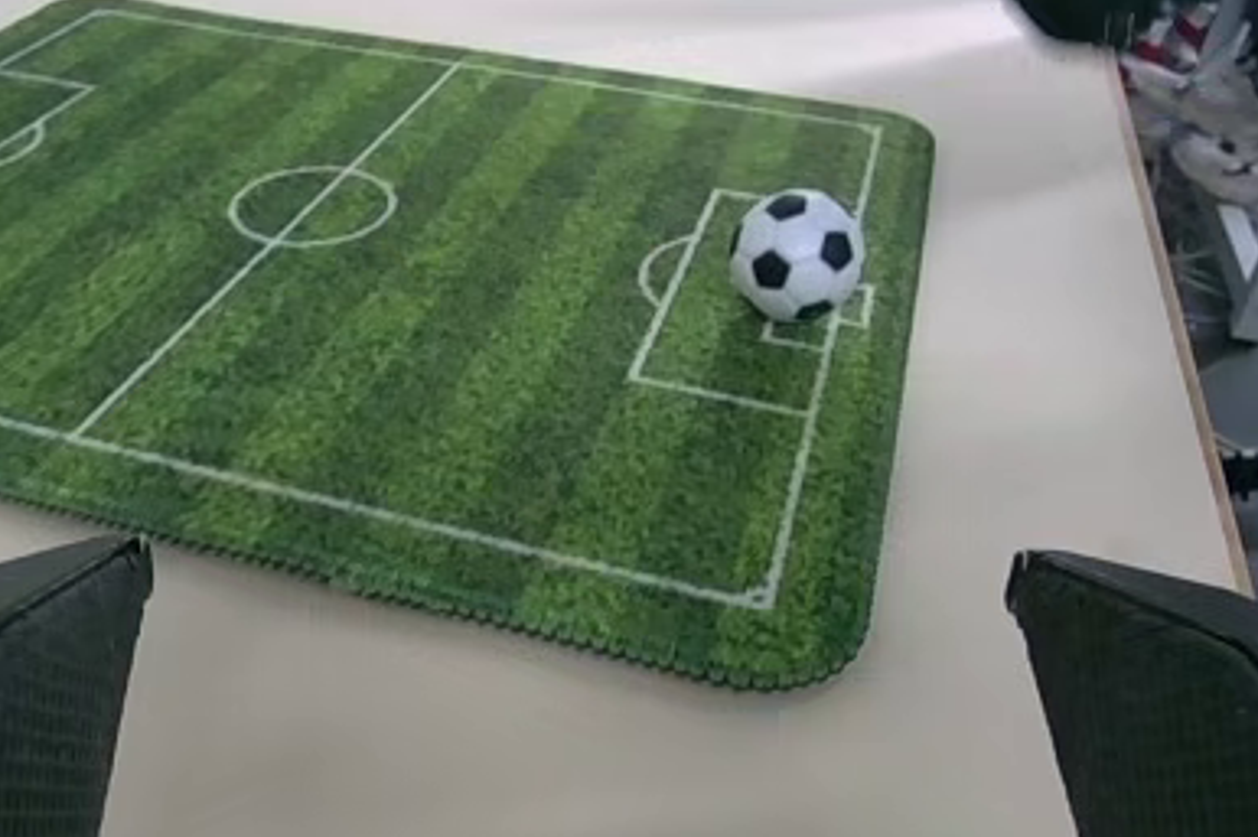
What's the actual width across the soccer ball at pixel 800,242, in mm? 23 millimeters
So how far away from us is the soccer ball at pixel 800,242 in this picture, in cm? 22.1 centimeters
